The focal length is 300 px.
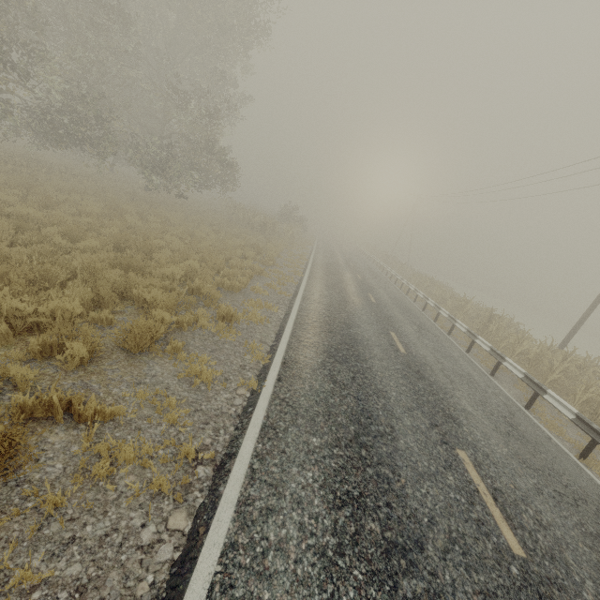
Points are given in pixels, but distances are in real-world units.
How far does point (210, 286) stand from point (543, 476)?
876cm

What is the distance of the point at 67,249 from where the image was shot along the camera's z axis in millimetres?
8484

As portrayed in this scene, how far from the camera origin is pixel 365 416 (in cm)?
542

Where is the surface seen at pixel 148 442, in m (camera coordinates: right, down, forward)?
(-1.88, 1.78, 3.72)

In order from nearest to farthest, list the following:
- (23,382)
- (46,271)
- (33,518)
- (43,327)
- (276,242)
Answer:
1. (33,518)
2. (23,382)
3. (43,327)
4. (46,271)
5. (276,242)

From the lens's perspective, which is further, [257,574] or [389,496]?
[389,496]

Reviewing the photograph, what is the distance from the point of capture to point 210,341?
6.51 m

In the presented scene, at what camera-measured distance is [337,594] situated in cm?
270

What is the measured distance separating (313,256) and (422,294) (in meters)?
8.88

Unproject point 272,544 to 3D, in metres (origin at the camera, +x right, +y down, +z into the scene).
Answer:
(-0.27, 2.39, 2.94)

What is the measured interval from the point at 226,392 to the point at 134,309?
3.22m

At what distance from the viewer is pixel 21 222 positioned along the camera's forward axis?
8289mm

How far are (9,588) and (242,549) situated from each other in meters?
1.73

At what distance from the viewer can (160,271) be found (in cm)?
846

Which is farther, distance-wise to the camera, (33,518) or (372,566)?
(372,566)

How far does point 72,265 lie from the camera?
23.3 feet

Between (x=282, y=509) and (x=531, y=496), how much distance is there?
4.37 meters

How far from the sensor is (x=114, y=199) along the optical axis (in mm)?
15914

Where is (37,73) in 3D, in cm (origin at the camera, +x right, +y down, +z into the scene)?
(-1260, -1089, 1443)

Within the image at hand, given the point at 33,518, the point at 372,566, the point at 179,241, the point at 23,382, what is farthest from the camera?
the point at 179,241

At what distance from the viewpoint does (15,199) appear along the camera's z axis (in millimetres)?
10500
